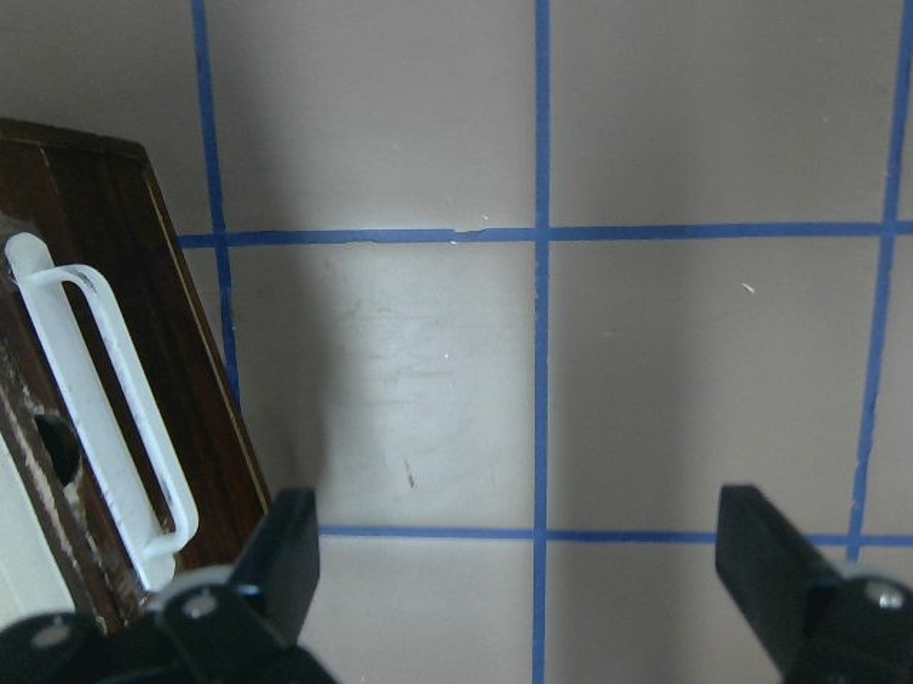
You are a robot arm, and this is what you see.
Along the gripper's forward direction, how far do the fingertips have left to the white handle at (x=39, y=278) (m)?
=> 0.179 meters
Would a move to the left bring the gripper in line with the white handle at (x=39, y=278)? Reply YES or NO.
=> YES
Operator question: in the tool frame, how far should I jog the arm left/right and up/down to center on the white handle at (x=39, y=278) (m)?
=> left 0.230 meters, up 0.032 meters
